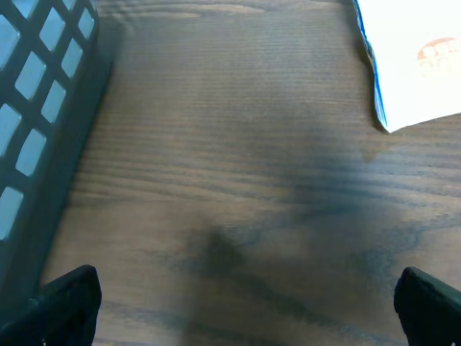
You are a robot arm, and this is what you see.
end effector tip to the grey basket located at (22,65) distance: 6.3 inches
